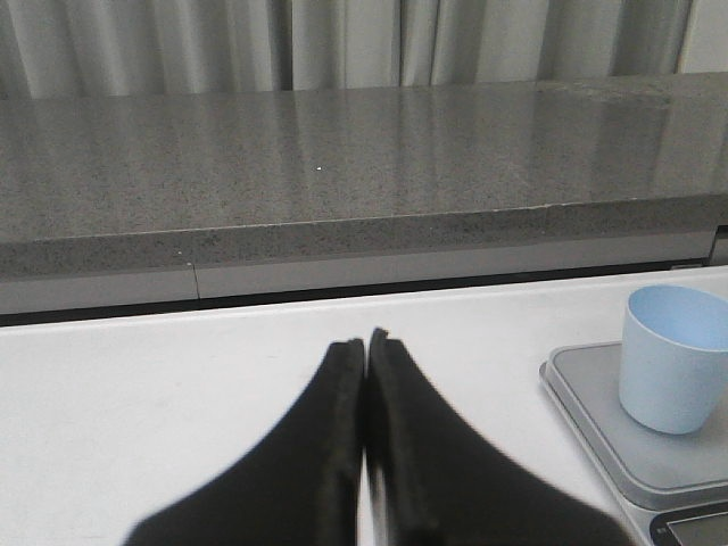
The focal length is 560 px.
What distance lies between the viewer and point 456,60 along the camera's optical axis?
1130 mm

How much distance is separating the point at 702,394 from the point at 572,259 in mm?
295

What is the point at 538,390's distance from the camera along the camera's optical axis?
48.1cm

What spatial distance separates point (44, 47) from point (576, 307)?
3.253ft

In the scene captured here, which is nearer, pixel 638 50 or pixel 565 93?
pixel 565 93

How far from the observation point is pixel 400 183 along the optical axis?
0.652 m

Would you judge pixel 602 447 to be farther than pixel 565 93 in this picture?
No

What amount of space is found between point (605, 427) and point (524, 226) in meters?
0.251

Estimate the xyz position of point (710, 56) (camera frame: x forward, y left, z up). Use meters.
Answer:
(1.167, -0.717, 0.398)

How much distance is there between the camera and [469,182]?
0.653 metres

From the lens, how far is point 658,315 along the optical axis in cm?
39.9

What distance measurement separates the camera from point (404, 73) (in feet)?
3.665

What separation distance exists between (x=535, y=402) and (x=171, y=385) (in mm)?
314

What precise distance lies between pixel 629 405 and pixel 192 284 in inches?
16.60

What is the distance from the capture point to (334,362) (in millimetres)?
110

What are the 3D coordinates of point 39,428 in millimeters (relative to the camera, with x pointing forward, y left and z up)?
(450, 261, -145)

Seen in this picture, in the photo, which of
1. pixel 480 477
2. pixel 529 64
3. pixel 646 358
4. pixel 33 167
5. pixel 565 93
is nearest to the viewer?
pixel 480 477

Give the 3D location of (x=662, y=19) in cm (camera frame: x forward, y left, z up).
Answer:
(113.7, -60.2, 46.1)

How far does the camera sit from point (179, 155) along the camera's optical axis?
75.2cm

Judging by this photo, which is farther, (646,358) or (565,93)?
(565,93)

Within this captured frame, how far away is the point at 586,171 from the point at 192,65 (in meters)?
0.738

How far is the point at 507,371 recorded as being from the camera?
1.651 ft

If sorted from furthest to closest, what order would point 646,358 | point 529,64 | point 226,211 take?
point 529,64, point 226,211, point 646,358
